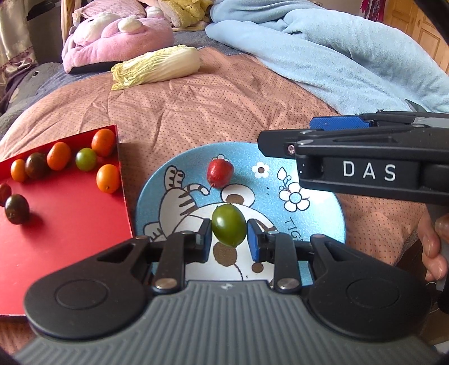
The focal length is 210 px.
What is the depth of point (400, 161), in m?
0.052
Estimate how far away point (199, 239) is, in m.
0.104
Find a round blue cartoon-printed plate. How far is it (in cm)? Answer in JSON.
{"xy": [176, 198], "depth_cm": 22.3}
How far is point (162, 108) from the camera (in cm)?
34.7
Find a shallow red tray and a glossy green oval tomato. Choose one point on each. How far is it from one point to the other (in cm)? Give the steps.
Shallow red tray: at (77, 221), depth: about 18.0 cm
Glossy green oval tomato: at (228, 219), depth: about 13.6 cm
Offset across the image: about 16.6 cm
Depth offset = 18.0 - 13.6 = 4.4 cm
Distance = sqrt(offset across the image^2 + depth offset^2) = sqrt(16.6^2 + 4.4^2) = 17.2 cm
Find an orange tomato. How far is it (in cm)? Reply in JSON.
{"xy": [58, 157], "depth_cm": 20.9}
